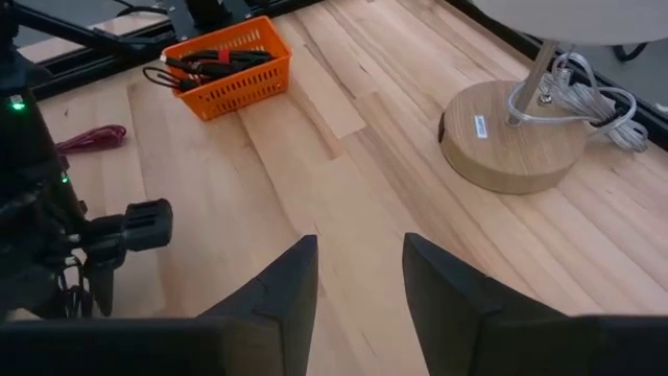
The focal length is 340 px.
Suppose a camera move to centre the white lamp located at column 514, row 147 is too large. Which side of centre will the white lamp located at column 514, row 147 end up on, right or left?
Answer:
left
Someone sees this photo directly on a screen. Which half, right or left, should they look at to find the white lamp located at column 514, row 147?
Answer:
right
